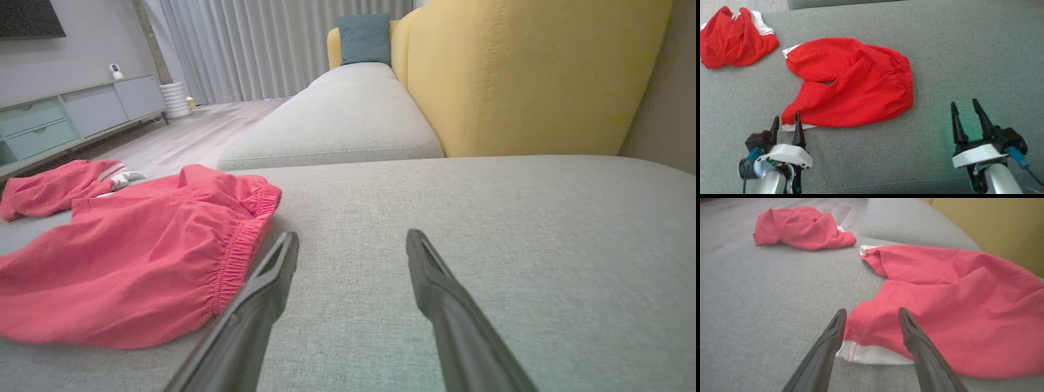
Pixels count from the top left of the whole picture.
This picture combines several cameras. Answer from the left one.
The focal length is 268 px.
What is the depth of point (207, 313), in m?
0.179
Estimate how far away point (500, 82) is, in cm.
45.8
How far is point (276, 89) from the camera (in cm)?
357.0
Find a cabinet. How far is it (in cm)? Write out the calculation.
Location: (65, 114)
Edge pixels: (63, 92), (83, 145)
Apparent size = sqrt((83 - 63)**2 + (145 - 92)**2) = 57 px
Physical size ~ 38.0 cm
Distance = focal length * physical size / apparent size = 268 * 38.0 / 57 = 178.7 cm
